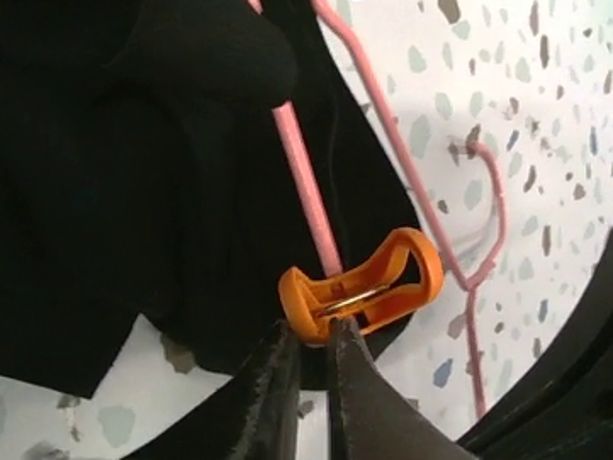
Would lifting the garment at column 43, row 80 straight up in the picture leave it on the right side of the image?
No
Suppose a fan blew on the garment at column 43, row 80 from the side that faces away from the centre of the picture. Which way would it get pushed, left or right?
Right
